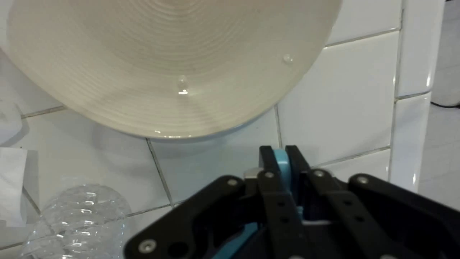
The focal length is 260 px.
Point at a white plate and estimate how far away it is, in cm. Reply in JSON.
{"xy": [171, 68], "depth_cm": 19.0}
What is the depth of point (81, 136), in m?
0.211
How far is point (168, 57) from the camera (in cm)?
18.8
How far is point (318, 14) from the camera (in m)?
0.173
